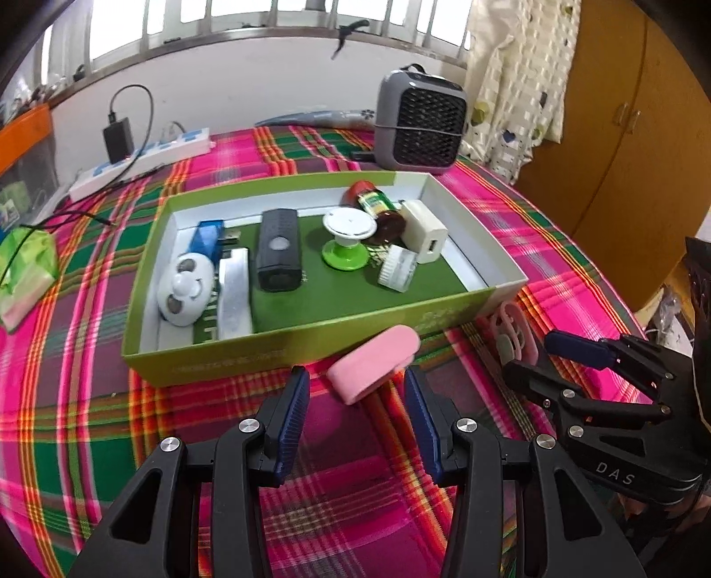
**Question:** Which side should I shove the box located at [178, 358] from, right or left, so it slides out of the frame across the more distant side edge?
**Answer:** Left.

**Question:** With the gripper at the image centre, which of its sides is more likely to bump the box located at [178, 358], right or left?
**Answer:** Left.

